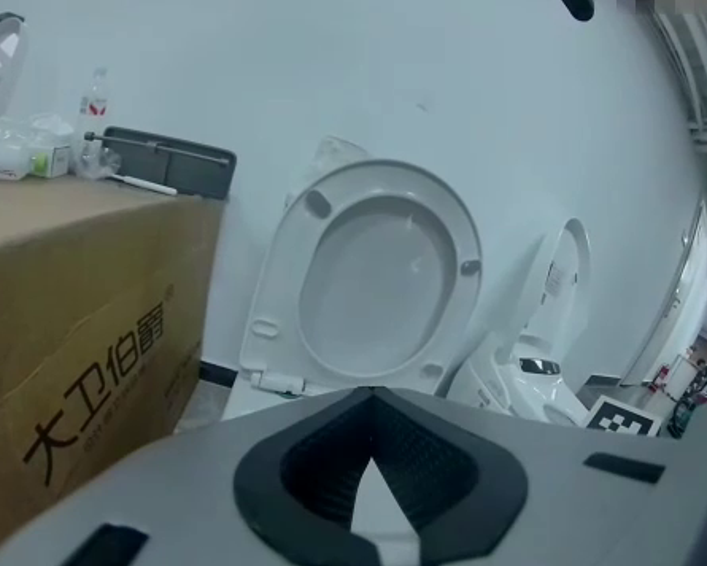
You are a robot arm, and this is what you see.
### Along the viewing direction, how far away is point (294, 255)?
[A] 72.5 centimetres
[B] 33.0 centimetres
[B] 33.0 centimetres

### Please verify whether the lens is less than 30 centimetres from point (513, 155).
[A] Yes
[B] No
[B] No

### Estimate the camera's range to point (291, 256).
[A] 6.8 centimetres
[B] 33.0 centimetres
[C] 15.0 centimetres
[B] 33.0 centimetres

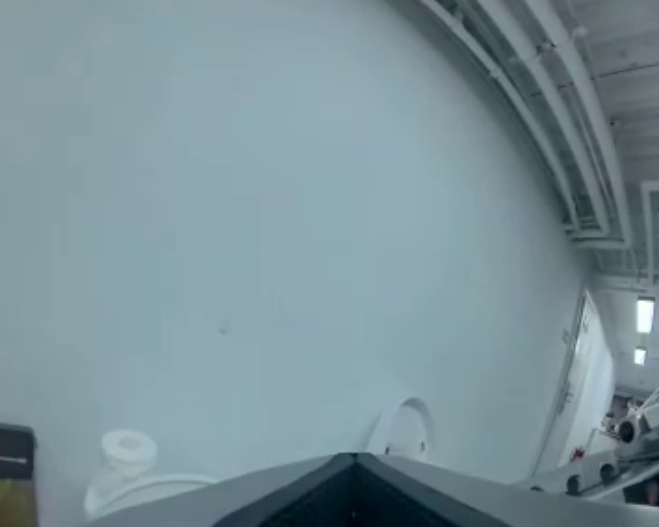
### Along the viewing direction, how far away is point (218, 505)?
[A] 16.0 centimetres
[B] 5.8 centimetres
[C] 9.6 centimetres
[B] 5.8 centimetres

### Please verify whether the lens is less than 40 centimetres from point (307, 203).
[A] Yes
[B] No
[B] No

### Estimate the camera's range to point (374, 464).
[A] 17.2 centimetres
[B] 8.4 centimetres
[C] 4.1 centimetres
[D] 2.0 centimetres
[B] 8.4 centimetres

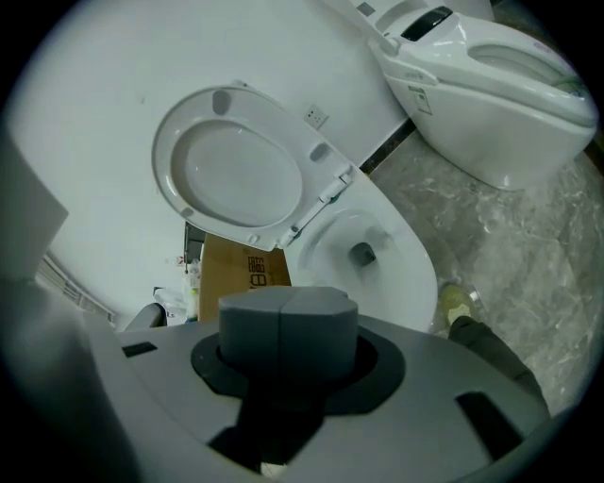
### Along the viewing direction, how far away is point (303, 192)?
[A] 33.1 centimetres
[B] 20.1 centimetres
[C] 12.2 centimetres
[A] 33.1 centimetres

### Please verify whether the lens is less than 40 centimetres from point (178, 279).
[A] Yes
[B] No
[B] No

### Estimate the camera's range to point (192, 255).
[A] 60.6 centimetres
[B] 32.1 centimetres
[A] 60.6 centimetres

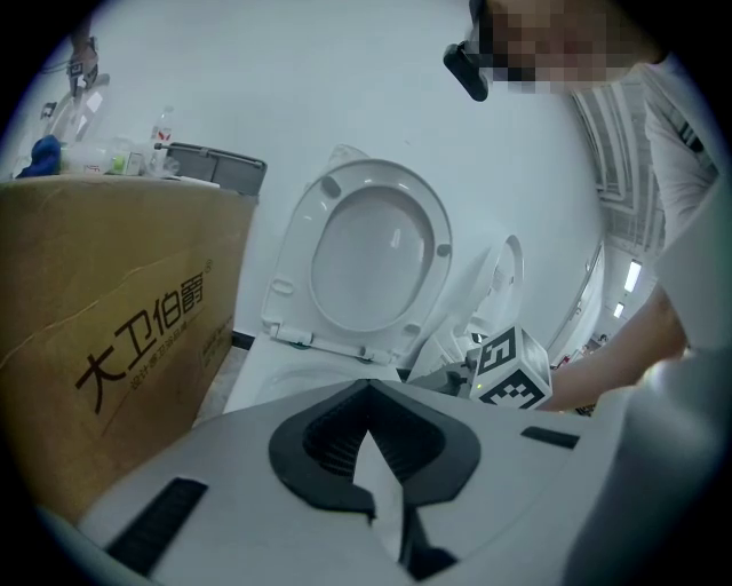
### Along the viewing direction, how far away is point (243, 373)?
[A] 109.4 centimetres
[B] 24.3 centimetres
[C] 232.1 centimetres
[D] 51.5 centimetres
[B] 24.3 centimetres

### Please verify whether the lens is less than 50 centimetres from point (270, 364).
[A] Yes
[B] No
[A] Yes

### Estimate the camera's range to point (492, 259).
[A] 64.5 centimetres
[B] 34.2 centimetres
[A] 64.5 centimetres

